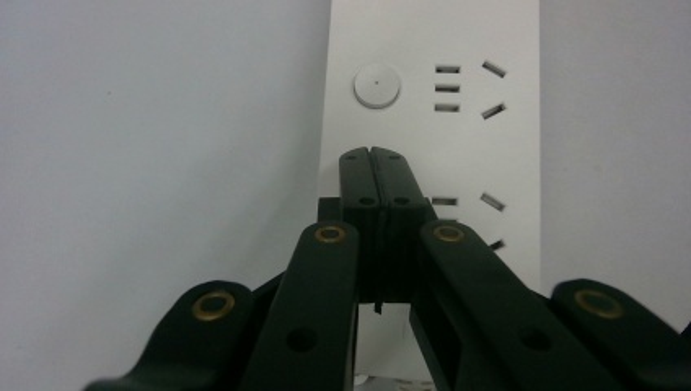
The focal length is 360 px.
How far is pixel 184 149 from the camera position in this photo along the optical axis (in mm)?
149

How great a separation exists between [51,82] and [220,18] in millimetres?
82

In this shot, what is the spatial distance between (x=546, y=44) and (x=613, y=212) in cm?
7.1

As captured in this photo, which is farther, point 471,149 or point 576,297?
point 471,149

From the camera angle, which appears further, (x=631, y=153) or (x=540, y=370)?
(x=631, y=153)

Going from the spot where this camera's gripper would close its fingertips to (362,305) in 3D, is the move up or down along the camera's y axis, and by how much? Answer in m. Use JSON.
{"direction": "down", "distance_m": 0.027}

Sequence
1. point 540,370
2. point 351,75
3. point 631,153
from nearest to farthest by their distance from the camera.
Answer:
1. point 540,370
2. point 351,75
3. point 631,153

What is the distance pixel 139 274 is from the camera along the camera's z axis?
14.3cm

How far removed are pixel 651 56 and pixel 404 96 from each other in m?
0.108

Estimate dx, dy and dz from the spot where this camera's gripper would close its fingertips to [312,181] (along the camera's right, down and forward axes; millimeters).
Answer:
(-23, -8, 31)

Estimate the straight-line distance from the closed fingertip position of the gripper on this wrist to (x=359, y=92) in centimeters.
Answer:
3.5

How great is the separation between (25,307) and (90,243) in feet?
0.120

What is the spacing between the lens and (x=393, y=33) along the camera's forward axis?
0.380ft

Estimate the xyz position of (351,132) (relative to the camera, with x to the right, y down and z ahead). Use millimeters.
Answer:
(2, -20, 113)

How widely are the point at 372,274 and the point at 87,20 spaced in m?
0.176

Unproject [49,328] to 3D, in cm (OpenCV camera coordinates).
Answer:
(-12.0, 5.4, 14.3)

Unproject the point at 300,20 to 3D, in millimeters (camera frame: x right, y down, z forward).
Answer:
(-19, -76, 152)

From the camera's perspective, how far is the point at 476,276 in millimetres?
64

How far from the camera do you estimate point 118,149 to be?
151mm

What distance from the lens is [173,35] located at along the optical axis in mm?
156

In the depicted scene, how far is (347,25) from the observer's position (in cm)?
11.7

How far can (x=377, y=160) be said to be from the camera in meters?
0.097

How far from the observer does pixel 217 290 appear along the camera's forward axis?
64 millimetres

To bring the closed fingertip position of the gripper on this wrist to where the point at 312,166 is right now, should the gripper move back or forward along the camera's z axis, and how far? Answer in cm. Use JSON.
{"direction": "forward", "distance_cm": 3.2}

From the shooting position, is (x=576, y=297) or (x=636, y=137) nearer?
(x=576, y=297)

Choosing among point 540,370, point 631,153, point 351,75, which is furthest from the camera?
point 631,153
